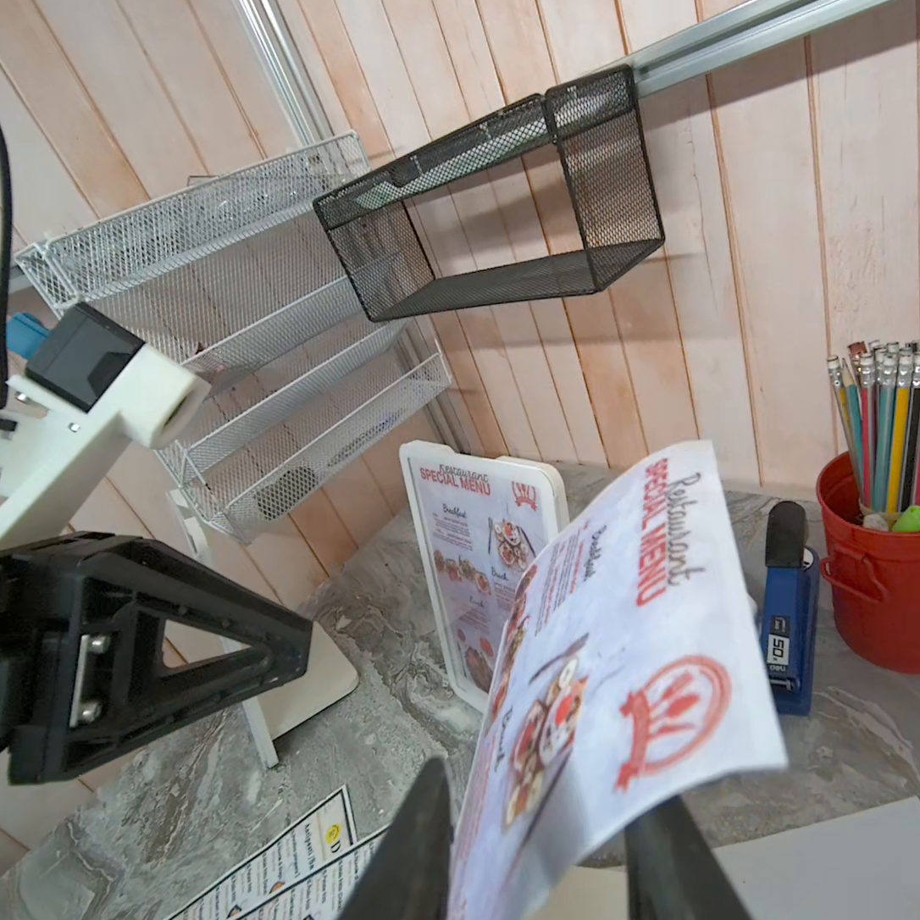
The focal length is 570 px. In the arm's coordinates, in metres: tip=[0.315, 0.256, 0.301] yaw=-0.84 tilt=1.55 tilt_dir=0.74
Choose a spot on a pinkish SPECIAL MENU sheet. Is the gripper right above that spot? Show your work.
Pinkish SPECIAL MENU sheet: pixel (643, 666)
Where the gripper would land: (547, 787)
Offset right in the picture ≈ 0.022 m
Offset up in the picture ≈ 0.008 m
Picture right, in the arm's axes = (cos(yaw), sin(yaw)) = (cos(-0.84), sin(-0.84)) = (0.667, -0.745)
Picture up, in the arm's axes = (-sin(yaw), cos(yaw)) = (0.745, 0.667)
Move = offset right * picture right + offset up * picture up = 0.022 * (0.667, -0.745) + 0.008 * (0.745, 0.667) = (0.021, -0.011) m
Goal = tip + move = (0.315, 0.256) + (0.021, -0.011) = (0.336, 0.245) m
Distance to move = sqrt(0.021^2 + (-0.011)^2) = 0.024 m
Lined up (within 0.02 m)? 0.024 >= 0.02, so no
